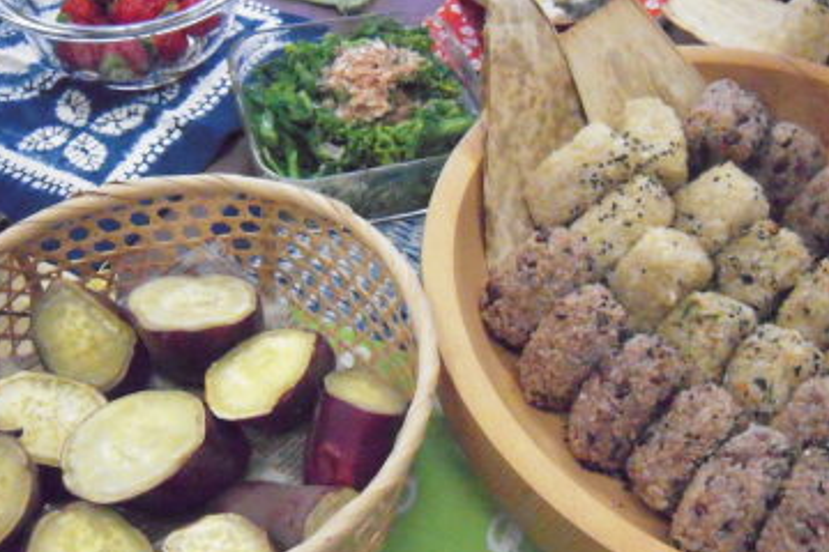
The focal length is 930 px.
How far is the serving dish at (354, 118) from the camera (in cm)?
61.6
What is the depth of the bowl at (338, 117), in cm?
61.6
